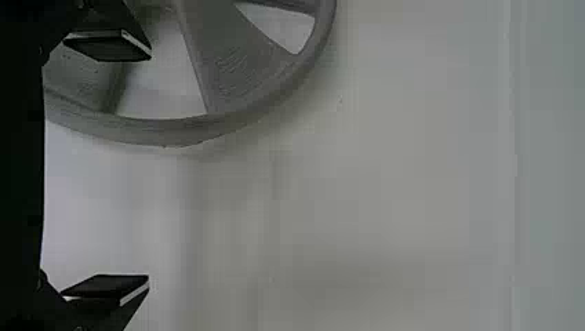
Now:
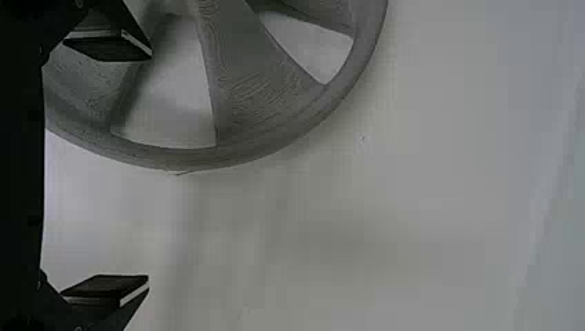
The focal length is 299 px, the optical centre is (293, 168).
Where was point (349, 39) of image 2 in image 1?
[312, 18]
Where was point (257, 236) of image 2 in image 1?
[260, 207]
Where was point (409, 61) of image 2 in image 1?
[367, 32]
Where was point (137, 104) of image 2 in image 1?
[126, 94]
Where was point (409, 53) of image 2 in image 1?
[366, 25]
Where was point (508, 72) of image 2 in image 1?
[454, 32]
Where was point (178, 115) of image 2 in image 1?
[167, 100]
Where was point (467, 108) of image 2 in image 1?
[427, 66]
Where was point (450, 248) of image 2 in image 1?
[443, 194]
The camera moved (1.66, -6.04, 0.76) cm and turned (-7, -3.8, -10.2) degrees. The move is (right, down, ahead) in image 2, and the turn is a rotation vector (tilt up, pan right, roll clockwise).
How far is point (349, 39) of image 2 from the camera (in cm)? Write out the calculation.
In image 1: (312, 18)
Lens distortion: small
Corrected for the turn = (312, 18) rotated by (7, 3.8, 10.2) degrees = (366, -24)
Disparity in y = -24 - 39 = -63 px
Pixels from centre = -24 - 168 = -192 px
Depth = (focal length · move down - pixels from centre · move ahead) / disparity = (299 · (-6.04) - (-192) · 0.76) / (-63) = (-1805.96 - (-145.92)) / (-63) = -1660.04 / (-63) = 26.3 cm
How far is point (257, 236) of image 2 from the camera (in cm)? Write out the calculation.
In image 1: (260, 207)
Lens distortion: small
Corrected for the turn = (260, 207) rotated by (7, 3.8, 10.2) degrees = (277, 166)
Disparity in y = 166 - 236 = -70 px
Pixels from centre = 166 - 168 = -2 px
Depth = (focal length · move down - pixels from centre · move ahead) / disparity = (299 · (-6.04) - (-2) · 0.76) / (-70) = (-1805.96 - (-1.52)) / (-70) = -1804.44 / (-70) = 25.8 cm
